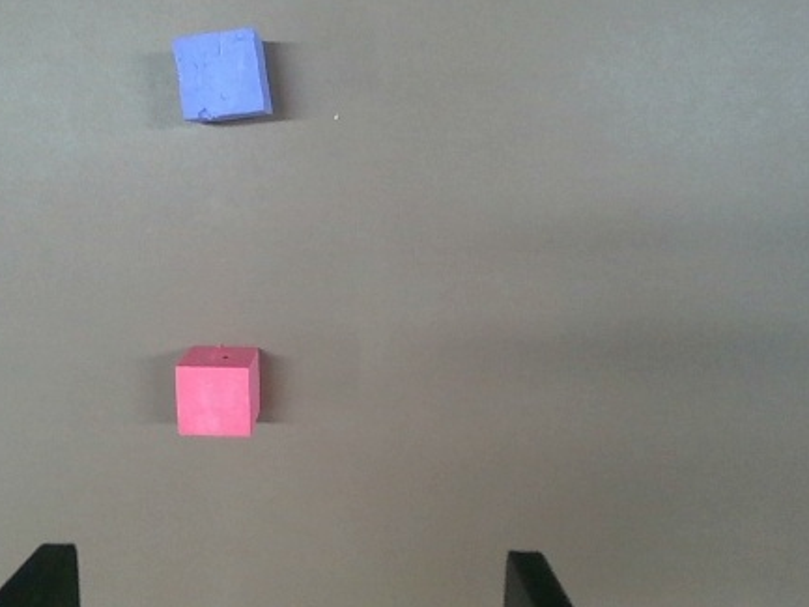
1. Would the purple-blue cube near [223, 66] be in the half of this photo touching the neighbouring image if the neighbour went on the right?
no
2. If the photo is cropped starting at the upper edge, would the purple-blue cube near [223, 66] be removed before the pinkish-red cube near [213, 376]?
yes
